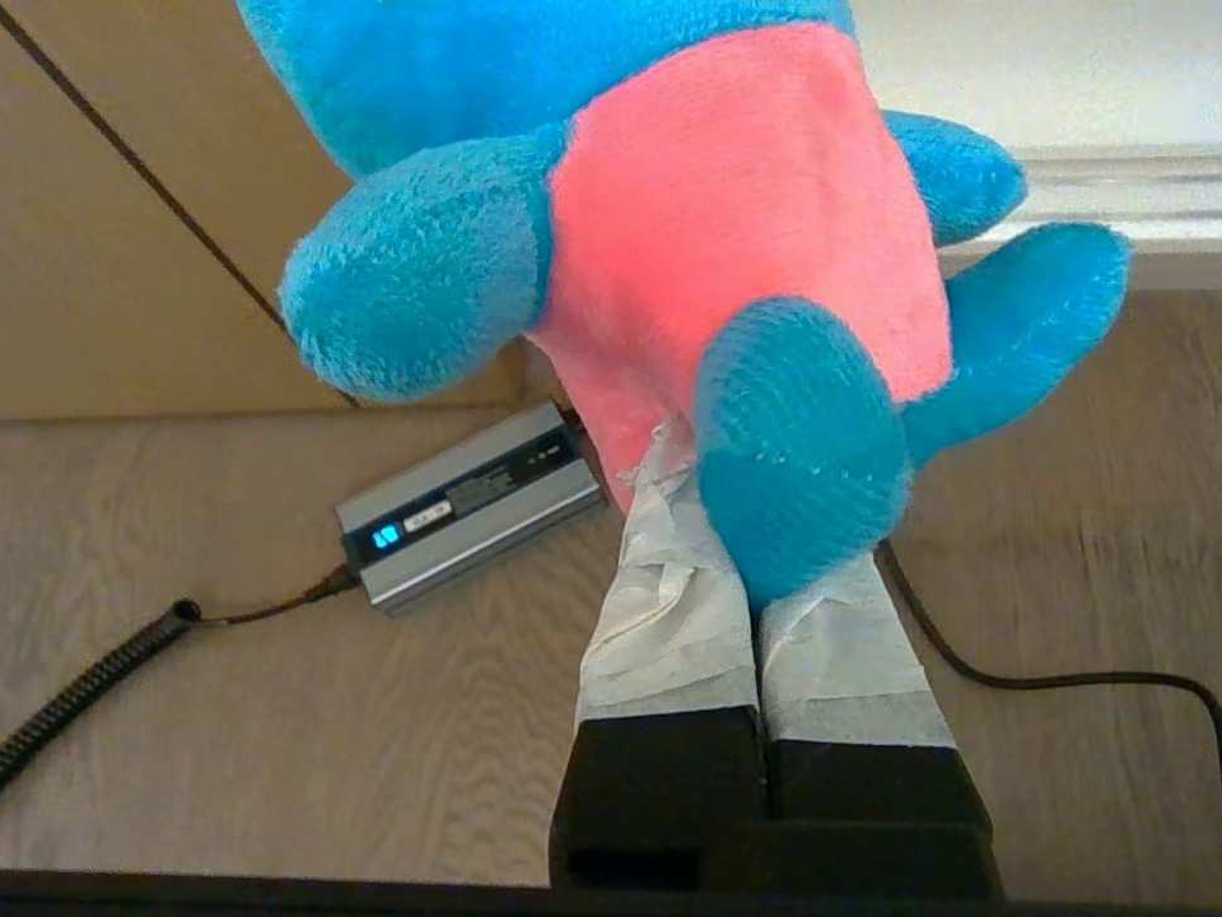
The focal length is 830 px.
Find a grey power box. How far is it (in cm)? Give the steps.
Position in the image: (511, 482)
Edge pixels: (350, 566), (578, 450)
Span in pixels = sqrt((578 - 350)^2 + (566 - 450)^2) = 256 px
Physical span: about 21.1 cm
Distance = focal length * physical span / span in pixels = 830 * 21.1 / 256 = 68.4 cm
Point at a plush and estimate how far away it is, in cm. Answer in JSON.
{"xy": [646, 195], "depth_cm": 12.7}
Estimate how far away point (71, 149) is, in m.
0.473
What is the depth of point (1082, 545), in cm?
70.0
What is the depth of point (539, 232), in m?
0.131
